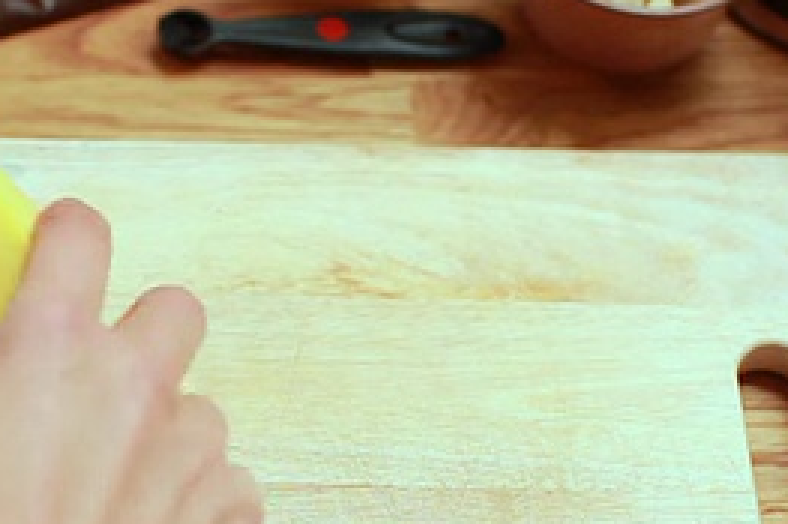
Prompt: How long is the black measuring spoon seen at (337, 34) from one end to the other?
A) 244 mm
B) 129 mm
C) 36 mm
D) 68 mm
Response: B)

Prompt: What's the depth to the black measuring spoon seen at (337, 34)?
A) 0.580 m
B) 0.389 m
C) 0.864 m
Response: C)

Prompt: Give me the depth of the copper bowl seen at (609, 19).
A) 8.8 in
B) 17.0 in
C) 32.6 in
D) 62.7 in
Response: C)

